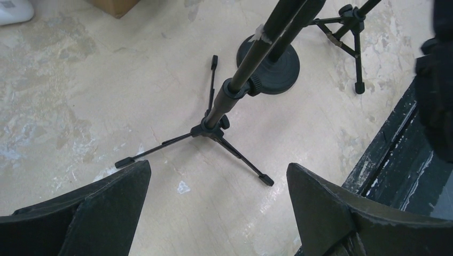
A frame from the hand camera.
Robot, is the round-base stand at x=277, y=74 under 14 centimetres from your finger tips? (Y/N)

N

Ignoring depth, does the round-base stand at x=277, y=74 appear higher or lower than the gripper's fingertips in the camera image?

higher

